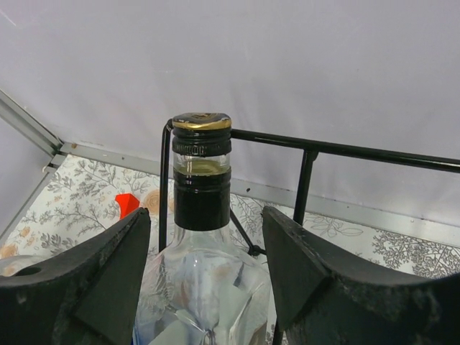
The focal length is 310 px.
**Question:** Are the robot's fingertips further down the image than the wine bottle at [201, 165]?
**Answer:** Yes.

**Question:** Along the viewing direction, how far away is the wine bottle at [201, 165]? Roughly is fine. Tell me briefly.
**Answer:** In camera coordinates, the wine bottle at [201, 165] has a depth of 6 inches.

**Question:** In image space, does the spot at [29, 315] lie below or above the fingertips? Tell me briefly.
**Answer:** The spot at [29, 315] appears below the fingertips in the frame.

